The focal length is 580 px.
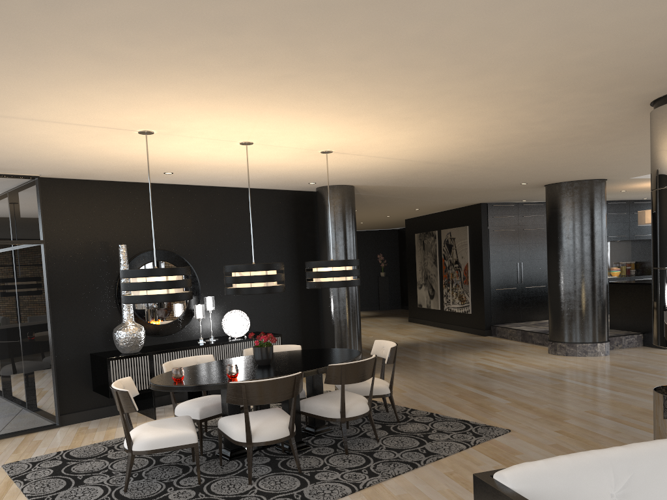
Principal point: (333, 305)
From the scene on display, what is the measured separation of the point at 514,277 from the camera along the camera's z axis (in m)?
12.0

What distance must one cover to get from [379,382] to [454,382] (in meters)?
2.15

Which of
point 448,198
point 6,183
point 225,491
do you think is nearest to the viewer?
point 225,491

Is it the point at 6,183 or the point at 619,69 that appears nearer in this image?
the point at 619,69

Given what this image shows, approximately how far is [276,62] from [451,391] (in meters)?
4.99

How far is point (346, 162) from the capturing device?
625 cm

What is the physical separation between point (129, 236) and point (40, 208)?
1.00 meters

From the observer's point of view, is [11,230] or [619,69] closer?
[619,69]

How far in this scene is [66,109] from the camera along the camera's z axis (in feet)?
12.4

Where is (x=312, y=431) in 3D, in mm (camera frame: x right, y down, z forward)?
(-197, 1210, 5510)

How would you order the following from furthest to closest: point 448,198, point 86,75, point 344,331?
1. point 448,198
2. point 344,331
3. point 86,75

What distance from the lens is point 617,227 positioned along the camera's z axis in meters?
12.7

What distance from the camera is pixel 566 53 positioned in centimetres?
317

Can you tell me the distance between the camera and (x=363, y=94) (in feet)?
12.3

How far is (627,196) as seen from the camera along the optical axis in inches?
467

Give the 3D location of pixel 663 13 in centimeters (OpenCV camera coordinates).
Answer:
(155, -137, 270)

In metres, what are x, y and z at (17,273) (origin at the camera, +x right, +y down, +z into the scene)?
(-3.33, -0.34, 6.06)

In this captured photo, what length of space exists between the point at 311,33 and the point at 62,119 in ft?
7.14

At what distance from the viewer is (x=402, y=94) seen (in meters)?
3.81

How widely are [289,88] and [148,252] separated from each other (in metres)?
3.98

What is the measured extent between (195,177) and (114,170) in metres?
0.99

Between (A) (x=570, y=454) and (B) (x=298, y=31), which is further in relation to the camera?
(B) (x=298, y=31)

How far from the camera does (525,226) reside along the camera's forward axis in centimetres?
1200
